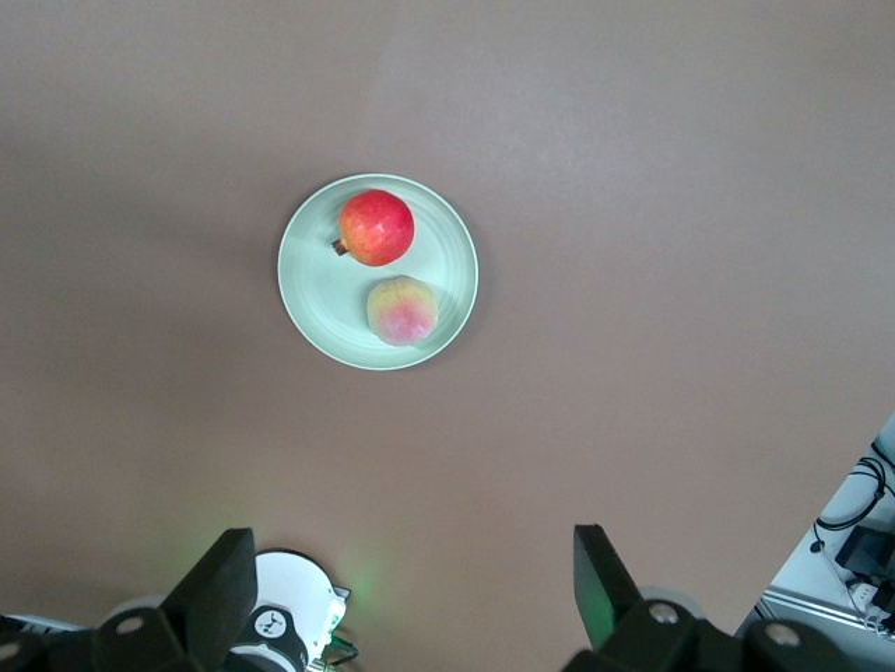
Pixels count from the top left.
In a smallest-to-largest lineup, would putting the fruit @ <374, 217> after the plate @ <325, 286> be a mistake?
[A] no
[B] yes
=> [B] yes
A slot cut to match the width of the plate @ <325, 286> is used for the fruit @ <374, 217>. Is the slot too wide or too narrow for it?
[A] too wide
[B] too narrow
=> [A] too wide
